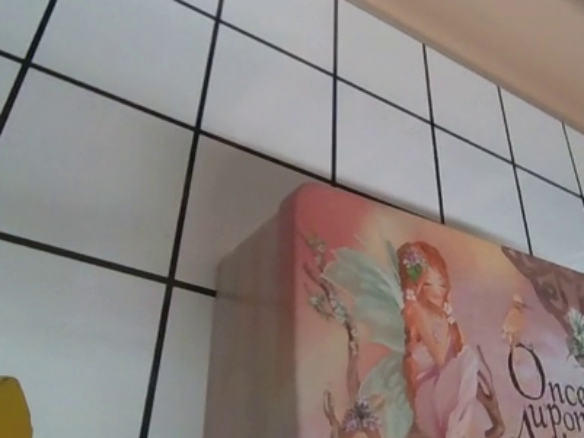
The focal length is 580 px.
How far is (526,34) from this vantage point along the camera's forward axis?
56.4 cm

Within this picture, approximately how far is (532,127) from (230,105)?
350mm

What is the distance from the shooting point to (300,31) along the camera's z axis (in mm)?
443

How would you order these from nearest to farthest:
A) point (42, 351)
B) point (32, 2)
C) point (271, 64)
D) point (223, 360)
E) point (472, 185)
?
point (42, 351) < point (223, 360) < point (32, 2) < point (271, 64) < point (472, 185)

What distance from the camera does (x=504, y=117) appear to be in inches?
21.80

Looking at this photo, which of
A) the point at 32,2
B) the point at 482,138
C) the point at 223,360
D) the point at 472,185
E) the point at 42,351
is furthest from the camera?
the point at 482,138

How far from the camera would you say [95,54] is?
0.333 meters

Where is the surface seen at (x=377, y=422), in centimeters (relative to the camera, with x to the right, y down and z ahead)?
(3.3, 7.7, 22.1)

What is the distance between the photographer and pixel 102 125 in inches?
12.43

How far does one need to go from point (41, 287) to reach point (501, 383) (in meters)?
0.216

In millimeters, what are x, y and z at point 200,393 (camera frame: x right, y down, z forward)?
(-44, 84, 282)

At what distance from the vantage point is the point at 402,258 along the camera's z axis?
26.8 centimetres

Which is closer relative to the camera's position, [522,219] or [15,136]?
[15,136]

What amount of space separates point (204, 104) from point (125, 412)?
0.618 feet

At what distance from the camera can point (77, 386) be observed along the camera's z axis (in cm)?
25.4

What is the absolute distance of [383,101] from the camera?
1.510ft

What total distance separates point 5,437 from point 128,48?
29.7 centimetres

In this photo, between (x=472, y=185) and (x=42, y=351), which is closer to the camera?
(x=42, y=351)

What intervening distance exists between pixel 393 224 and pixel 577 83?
1.502 feet

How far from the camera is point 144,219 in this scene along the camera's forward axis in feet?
1.001

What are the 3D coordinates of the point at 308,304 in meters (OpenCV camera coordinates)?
(0.006, 0.034, 0.229)

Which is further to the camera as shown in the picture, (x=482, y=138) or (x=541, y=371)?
(x=482, y=138)

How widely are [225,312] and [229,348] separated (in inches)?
0.91
